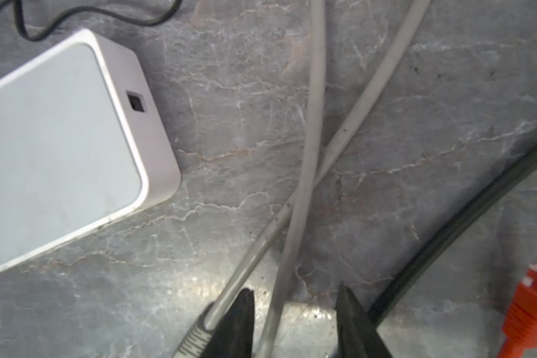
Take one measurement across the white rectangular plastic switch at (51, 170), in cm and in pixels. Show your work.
Physical size ≈ 7.0 cm
Edges: (9, 73), (80, 235)
Size in the image = √((80 - 9)² + (235 - 73)²) = 177 px
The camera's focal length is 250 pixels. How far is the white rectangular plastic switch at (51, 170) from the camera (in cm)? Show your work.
Distance = focal length × physical size / size in the image = 250 × 7.0 / 177 = 9.9 cm
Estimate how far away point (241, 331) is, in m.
0.08
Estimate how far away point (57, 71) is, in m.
0.10
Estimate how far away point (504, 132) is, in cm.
9.9
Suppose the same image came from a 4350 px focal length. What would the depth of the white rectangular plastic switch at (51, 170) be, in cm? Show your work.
Distance = focal length × physical size / size in the image = 4350 × 7.0 / 177 = 172.0 cm
